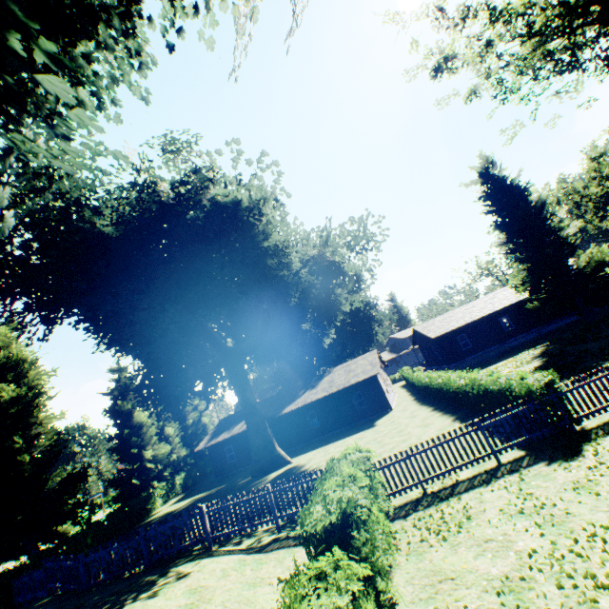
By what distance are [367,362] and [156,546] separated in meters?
23.9

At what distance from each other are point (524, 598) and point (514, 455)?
5756mm

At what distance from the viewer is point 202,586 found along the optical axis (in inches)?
305

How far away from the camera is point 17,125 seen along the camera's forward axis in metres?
5.32

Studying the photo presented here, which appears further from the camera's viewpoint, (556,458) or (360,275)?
(360,275)

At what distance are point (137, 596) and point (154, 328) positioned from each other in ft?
52.7

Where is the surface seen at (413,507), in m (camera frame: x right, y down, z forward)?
(3.22, 6.00, 9.00)

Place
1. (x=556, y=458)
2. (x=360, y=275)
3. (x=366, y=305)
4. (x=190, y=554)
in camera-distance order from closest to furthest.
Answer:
1. (x=556, y=458)
2. (x=190, y=554)
3. (x=360, y=275)
4. (x=366, y=305)

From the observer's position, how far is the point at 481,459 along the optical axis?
32.0ft

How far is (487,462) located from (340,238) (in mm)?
18632

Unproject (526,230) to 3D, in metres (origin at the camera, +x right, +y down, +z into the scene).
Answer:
(22.65, -7.52, 31.05)

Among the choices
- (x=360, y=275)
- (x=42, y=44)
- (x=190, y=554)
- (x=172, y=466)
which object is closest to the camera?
(x=42, y=44)

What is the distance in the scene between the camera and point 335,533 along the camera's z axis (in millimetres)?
5645

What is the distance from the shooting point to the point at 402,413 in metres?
24.4

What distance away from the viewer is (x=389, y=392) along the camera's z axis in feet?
104

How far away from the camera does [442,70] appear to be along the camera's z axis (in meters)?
16.8

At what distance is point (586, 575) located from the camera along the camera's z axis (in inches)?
190

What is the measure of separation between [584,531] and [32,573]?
73.8 feet

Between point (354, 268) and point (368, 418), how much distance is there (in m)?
13.9

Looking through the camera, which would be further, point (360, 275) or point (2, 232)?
point (360, 275)

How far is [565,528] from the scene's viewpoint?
5941 millimetres

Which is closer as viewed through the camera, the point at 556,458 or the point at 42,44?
the point at 42,44

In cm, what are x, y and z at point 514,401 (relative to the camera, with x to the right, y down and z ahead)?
(761, 350, 1104)
